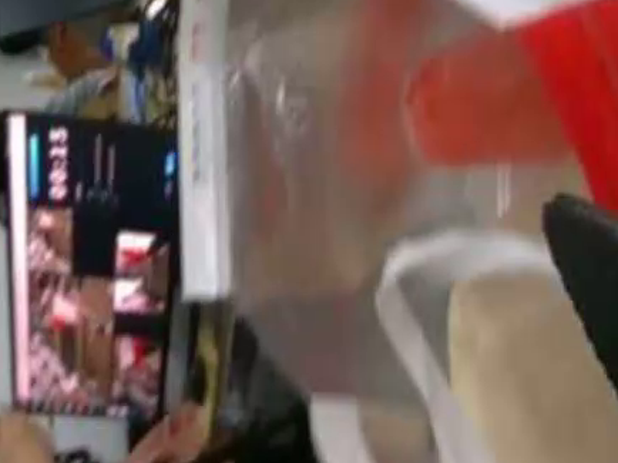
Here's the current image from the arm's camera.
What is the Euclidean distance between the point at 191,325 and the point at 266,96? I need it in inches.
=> Roughly 49.9 inches in a straight line.
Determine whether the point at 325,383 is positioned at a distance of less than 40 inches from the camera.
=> yes
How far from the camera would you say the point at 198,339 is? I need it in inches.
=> That's 64.6 inches.
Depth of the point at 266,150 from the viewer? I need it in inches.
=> It's about 16.2 inches away.
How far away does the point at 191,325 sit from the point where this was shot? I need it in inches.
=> The point at 191,325 sits about 64.1 inches away.
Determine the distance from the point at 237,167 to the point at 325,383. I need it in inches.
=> Around 4.5 inches.
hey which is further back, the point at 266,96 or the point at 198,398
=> The point at 198,398 lies farther out.
